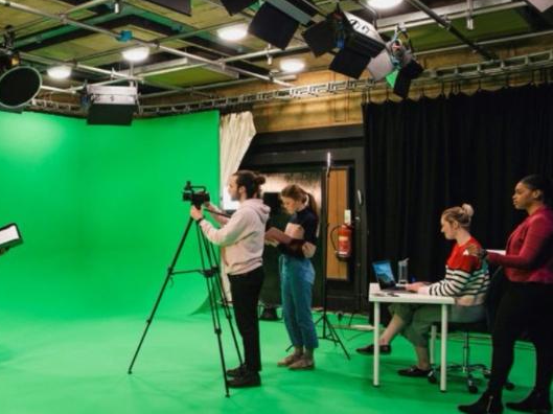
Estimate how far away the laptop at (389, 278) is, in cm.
441.4
